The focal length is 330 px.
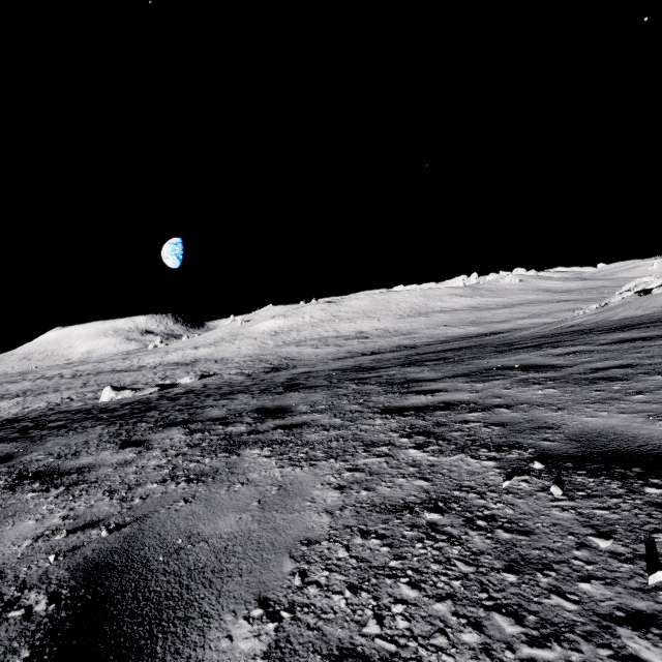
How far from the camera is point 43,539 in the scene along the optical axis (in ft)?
6.61

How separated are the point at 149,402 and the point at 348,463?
12724 mm

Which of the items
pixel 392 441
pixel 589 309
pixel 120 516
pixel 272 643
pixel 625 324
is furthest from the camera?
pixel 589 309

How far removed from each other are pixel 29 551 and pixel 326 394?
4.55 metres

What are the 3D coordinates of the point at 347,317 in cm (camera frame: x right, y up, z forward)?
(347, 302, 7156)

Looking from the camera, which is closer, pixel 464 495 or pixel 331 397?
pixel 464 495

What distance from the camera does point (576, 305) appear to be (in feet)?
155

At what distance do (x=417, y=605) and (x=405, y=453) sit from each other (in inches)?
54.6

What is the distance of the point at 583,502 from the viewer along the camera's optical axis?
1459mm

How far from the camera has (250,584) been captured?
1291mm

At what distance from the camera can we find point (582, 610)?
3.10 ft

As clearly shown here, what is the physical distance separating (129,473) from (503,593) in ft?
10.7

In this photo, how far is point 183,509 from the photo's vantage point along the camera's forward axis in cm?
211

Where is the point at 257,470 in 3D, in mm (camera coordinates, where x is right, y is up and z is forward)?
(-584, -1099, 2615)

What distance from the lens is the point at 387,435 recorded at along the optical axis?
2928 millimetres

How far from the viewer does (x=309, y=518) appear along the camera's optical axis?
1.72 meters

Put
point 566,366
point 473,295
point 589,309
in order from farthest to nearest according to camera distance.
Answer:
point 473,295
point 589,309
point 566,366

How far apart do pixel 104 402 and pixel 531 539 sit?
26.7 m

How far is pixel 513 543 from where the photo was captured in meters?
1.27

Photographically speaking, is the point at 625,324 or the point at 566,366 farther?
the point at 625,324

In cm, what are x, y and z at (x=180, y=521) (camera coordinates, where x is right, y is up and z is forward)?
(-88, -112, 194)

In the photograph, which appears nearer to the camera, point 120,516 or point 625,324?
point 120,516

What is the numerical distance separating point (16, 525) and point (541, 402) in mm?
4329
